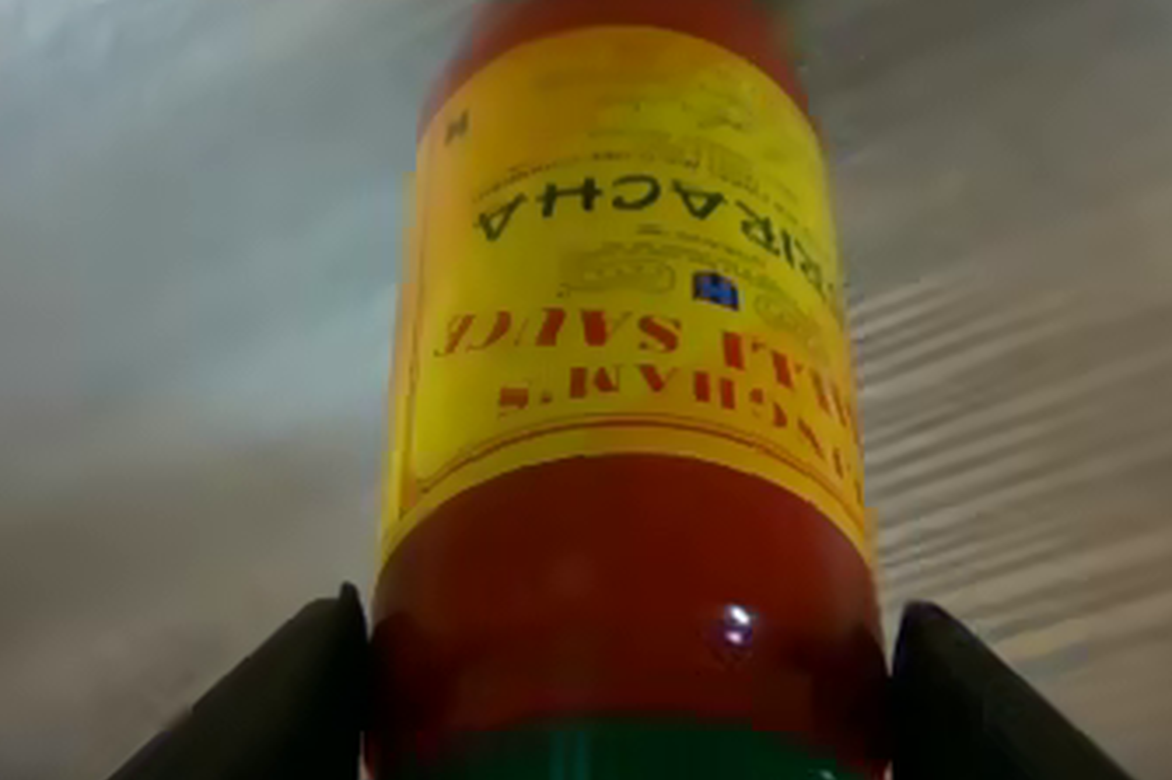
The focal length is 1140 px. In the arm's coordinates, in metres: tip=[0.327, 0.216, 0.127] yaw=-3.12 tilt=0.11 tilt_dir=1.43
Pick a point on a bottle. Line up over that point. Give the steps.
Bottle: pixel (627, 620)
Going straight down, the gripper lands at: (647, 45)
Gap right in the image ≈ 0.000 m
Gap up in the image ≈ 0.010 m, after correcting for the viewing angle (in raw pixels, the point is below the landing spot)
Image right, in the arm's axes = (cos(yaw), sin(yaw)) = (cos(-3.12), sin(-3.12)) = (-1.000, -0.022)
Image up, in the arm's axes = (-sin(yaw), cos(yaw)) = (0.022, -1.000)
Move = gap right · image right + gap up · image up = 0.000 · (-1.000, -0.022) + 0.010 · (0.022, -1.000) = (0.000, -0.010) m
Target = tip + move = (0.327, 0.216) + (0.000, -0.010) = (0.327, 0.206) m
Distance to move = √(0.000² + (-0.010)²) = 0.010 m
Lined up before the move (within 0.02 m)? 0.010 < 0.02, so yes
